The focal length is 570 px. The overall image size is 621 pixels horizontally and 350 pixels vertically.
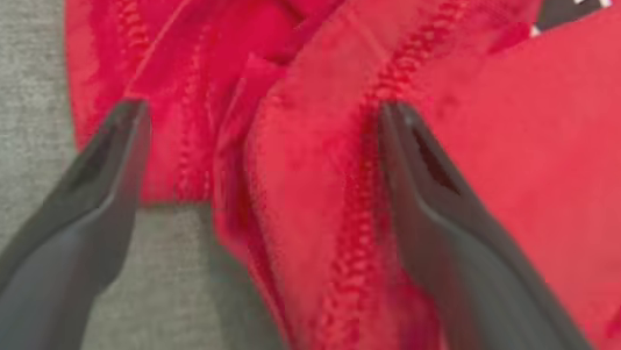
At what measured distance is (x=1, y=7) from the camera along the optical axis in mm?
98

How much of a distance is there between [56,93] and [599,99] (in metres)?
0.125

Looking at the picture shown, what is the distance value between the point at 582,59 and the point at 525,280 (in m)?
0.090

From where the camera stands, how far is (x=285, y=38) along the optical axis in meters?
0.114

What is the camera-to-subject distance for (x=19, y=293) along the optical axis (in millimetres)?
68

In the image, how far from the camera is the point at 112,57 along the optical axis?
0.104 meters

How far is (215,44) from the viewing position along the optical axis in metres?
0.110

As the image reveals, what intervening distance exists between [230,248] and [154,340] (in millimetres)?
21

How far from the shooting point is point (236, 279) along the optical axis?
0.113 m

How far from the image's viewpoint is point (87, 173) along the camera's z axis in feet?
0.270

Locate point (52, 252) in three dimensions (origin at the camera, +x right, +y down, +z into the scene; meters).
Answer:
(-0.034, 0.010, 0.073)

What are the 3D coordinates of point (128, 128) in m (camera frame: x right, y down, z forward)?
(-0.030, -0.007, 0.090)

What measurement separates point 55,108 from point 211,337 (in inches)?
2.02

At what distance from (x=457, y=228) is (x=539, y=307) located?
0.56 inches

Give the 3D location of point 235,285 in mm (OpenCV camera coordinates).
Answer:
(-15, 21, 113)

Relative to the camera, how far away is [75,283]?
0.244 ft

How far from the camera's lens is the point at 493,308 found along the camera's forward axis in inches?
2.92
